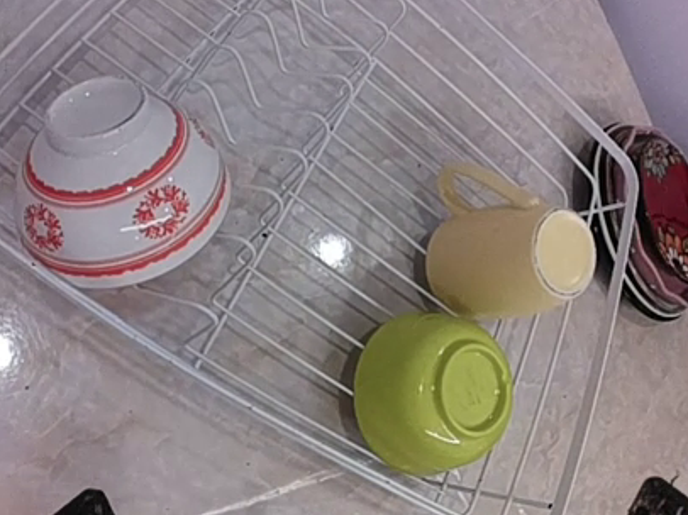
- To get to the pale yellow cup in this view, which way must the white bowl located at [122, 185] slide, left or right?
- right
- The white bowl located at [122, 185] doesn't move. Which direction in the frame, up or down, does the lime green bowl located at [432, 375] have to travel to reach it?
- up
- If someone slid the lime green bowl located at [432, 375] over to the pale yellow cup, would it travel up or down in the frame?
- up
- Keeping the lime green bowl located at [432, 375] where it is, which way must the white bowl located at [122, 185] be moved to reach it, right or left?
- right
